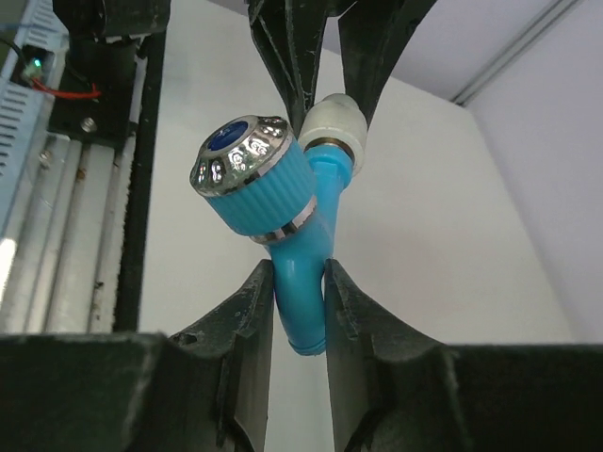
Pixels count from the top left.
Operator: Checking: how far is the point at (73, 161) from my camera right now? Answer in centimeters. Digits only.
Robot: 35.9
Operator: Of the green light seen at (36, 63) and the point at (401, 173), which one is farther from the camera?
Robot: point at (401, 173)
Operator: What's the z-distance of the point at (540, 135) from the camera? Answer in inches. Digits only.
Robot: 29.6
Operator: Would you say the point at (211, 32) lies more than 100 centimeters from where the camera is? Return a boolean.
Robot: False
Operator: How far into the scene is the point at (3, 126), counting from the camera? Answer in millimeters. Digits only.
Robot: 343
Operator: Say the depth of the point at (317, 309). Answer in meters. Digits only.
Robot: 0.137
